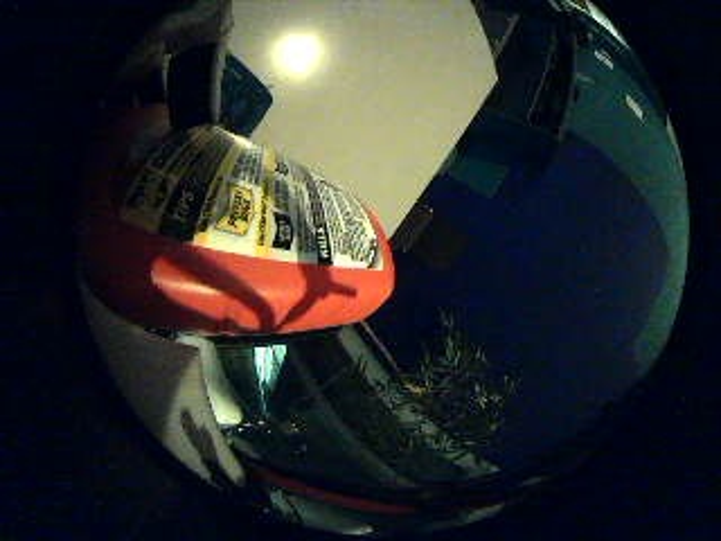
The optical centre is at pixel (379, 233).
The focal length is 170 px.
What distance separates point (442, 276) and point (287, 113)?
166.6 centimetres

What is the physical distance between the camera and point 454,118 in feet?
1.376

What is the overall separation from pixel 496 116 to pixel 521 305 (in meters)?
1.435

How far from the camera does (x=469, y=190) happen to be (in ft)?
4.656

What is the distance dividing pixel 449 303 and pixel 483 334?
44.5 cm

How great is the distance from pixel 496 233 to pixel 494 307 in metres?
0.645

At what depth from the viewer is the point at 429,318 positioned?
158.2cm

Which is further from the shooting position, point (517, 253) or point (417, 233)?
point (417, 233)

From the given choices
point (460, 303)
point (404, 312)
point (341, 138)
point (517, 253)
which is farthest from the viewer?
point (404, 312)

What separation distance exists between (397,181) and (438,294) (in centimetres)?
146.1

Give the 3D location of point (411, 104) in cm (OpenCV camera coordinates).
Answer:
(6.4, -27.2, 31.9)

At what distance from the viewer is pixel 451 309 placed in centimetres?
144.2

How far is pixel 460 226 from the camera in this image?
57.92 inches

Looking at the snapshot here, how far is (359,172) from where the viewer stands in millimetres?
350

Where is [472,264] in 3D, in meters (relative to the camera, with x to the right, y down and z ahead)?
(0.797, 0.330, 1.374)

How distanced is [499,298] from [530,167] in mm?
1130

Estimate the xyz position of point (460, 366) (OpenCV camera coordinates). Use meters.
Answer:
(0.497, 0.881, 0.810)

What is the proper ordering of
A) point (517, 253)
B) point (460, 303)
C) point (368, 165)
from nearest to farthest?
point (368, 165) → point (517, 253) → point (460, 303)

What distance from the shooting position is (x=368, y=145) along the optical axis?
323 millimetres

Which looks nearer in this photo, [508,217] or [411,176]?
[411,176]

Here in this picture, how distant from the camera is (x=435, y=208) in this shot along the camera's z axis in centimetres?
165.4

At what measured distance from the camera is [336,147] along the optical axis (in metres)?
0.288

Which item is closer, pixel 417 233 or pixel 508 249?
pixel 508 249
